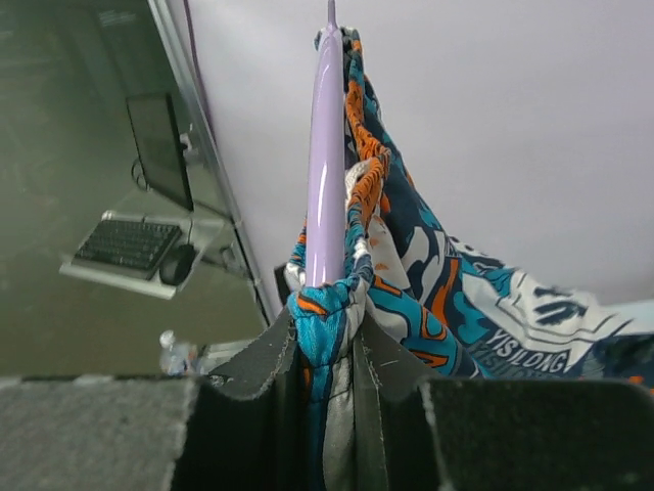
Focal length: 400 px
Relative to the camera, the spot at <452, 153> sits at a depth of 86.2 centimeters.
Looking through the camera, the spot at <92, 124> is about 115.2 centimeters away.
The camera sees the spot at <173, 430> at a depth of 3.1 centimeters.
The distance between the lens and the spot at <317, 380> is 10.2 centimeters.
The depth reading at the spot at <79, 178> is 125.9 centimeters.
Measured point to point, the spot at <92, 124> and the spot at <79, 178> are 20.5 centimeters apart.
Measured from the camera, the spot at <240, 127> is 83.6 centimeters away.
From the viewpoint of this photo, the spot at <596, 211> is 92.5 centimeters away.
